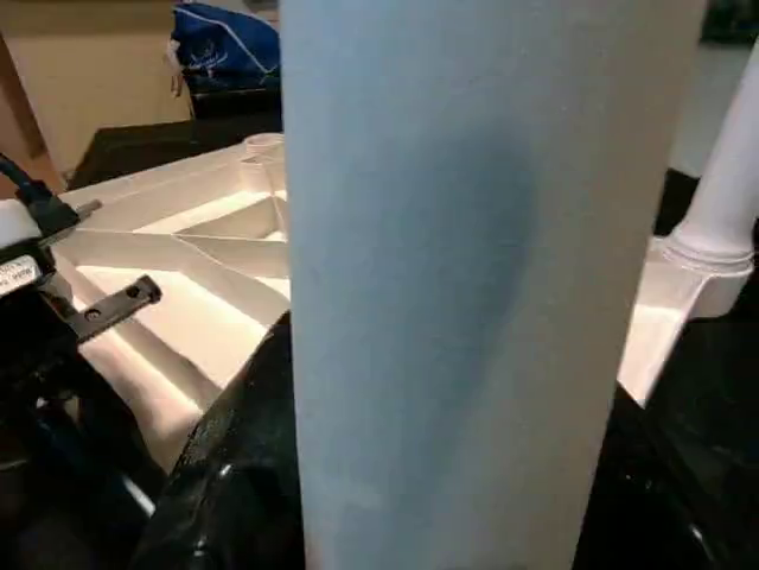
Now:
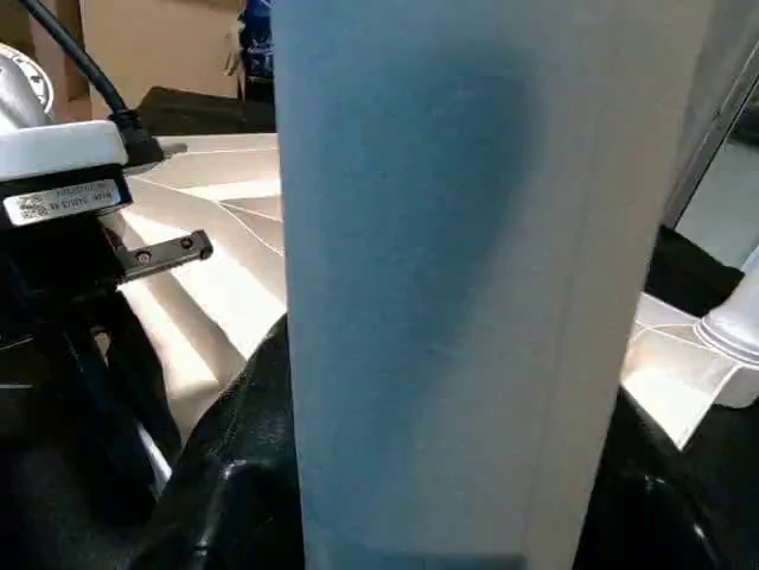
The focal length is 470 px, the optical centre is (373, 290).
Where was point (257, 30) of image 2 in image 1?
[194, 45]
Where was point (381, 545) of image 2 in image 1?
out of view
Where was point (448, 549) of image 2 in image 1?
out of view
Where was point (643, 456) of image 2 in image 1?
on the gripper
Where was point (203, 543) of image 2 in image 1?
on the gripper
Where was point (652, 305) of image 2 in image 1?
hidden
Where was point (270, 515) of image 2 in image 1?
on the gripper
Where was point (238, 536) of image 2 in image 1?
on the gripper
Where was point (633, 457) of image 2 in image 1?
on the gripper
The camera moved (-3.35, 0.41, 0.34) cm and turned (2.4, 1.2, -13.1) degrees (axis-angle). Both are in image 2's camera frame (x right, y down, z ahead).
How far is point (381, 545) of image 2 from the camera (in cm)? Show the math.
Same point in image 1: out of view, so can't triangulate
Depth ≈ 6.2 cm
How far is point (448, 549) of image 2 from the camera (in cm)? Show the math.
Same point in image 1: out of view, so can't triangulate
Depth ≈ 6.1 cm
